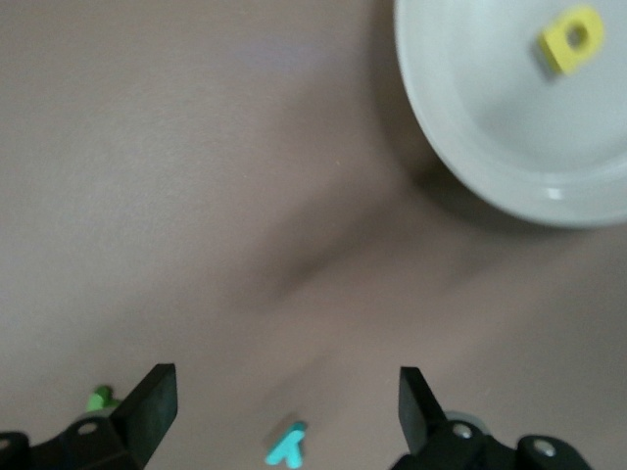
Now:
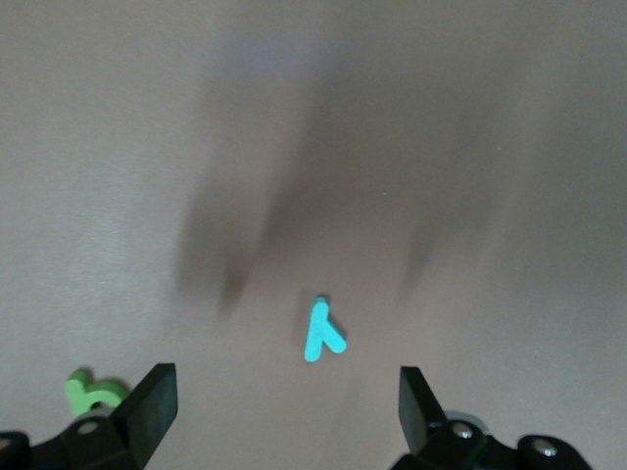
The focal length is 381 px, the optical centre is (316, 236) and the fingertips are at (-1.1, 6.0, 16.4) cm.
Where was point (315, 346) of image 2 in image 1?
[278, 456]
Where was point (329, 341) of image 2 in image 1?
[291, 457]
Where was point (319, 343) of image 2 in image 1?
[282, 455]
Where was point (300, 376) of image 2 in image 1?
[257, 466]
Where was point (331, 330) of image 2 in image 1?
[295, 451]
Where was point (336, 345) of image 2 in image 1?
[294, 462]
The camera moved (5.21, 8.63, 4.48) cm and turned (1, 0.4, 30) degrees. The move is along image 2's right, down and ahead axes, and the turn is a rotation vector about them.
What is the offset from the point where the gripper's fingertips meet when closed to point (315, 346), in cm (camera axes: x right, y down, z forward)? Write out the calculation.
Match in image 1: (278, 456)
Lens distortion: small
Without the rotation = (278, 456) rotated by (-1, -0.4, -30) degrees = (393, 455)
Shift in y = 455 - 346 = 109 px
Pixels from centre = 455 - 236 = 219 px
Depth = (focal length × move down - pixels from centre × move ahead) / shift = (381 × 8.63 - 219 × 4.48) / 109 = (3288.03 - 981.12) / 109 = 2306.91 / 109 = 21.2 cm
Right of the camera = (x - centre x) × depth / focal length = (315 - 316) × 21.2 / 381 = -0.1 cm
Down from the camera = (y - centre y) × depth / focal length = (346 - 236) × 21.2 / 381 = 6.1 cm
Offset = (right, down, depth) - fingertips = (-0.1, 6.1, 21.2) - (-1.1, 6.0, 16.4) = (1.0, 0.1, 4.8) cm
Between the fingers? no
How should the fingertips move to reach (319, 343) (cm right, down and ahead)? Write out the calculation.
Match in image 1: (282, 455)
Lens distortion: small
Without the rotation = (282, 455) rotated by (-1, -0.4, -30) degrees = (396, 452)
Shift in y = 452 - 343 = 109 px
Pixels from centre = 452 - 236 = 216 px
Depth = (focal length × move down - pixels from centre × move ahead) / shift = (381 × 8.63 - 216 × 4.48) / 109 = (3288.03 - 967.68) / 109 = 2320.35 / 109 = 21.3 cm
Right of the camera = (x - centre x) × depth / focal length = (319 - 316) × 21.3 / 381 = 0.2 cm
Down from the camera = (y - centre y) × depth / focal length = (343 - 236) × 21.3 / 381 = 6.0 cm
Offset = (right, down, depth) - fingertips = (0.2, 6.0, 21.3) - (-1.1, 6.0, 16.4) = (1.3, 0.0, 4.9) cm
Between the fingers? no
